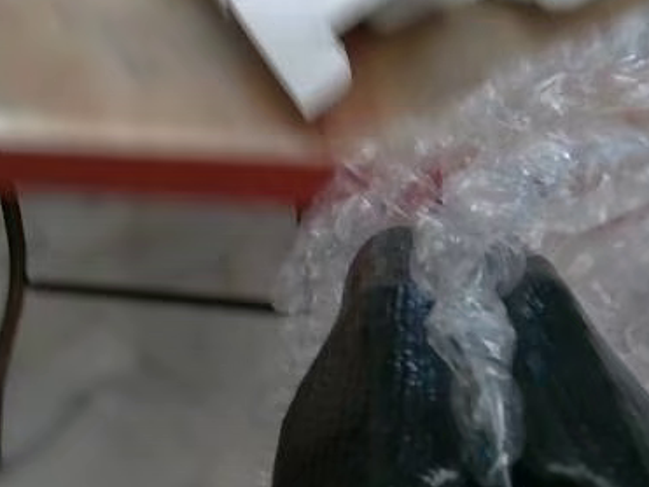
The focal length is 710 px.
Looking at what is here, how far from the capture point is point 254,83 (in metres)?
0.230

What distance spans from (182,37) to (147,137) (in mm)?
53

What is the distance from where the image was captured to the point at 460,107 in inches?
4.73

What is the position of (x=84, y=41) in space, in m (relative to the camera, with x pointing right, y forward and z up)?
(-0.086, 0.258, 0.072)

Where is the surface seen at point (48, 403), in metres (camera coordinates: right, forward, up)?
(-0.386, 0.986, -0.224)

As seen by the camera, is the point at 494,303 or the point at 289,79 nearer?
the point at 494,303

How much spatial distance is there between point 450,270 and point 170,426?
3.055 ft

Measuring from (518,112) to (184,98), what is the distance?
140mm

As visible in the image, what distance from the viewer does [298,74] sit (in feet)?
0.672

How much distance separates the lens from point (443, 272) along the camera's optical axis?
7.6 centimetres

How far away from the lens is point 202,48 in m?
0.247

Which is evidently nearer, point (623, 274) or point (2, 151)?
point (623, 274)

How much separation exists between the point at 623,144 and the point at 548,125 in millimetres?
13

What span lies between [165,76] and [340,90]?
0.066 m

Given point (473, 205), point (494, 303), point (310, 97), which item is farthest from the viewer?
point (310, 97)

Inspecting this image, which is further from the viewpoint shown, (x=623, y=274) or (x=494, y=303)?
(x=623, y=274)

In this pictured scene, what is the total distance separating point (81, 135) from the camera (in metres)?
0.221

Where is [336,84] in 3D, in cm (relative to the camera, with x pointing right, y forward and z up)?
(0.3, 20.1, 4.4)

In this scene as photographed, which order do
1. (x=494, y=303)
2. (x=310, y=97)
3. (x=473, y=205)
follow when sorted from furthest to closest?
(x=310, y=97) > (x=473, y=205) > (x=494, y=303)

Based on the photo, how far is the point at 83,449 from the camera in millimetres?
939

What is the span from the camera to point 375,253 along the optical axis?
0.271 feet

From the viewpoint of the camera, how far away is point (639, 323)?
0.350 feet
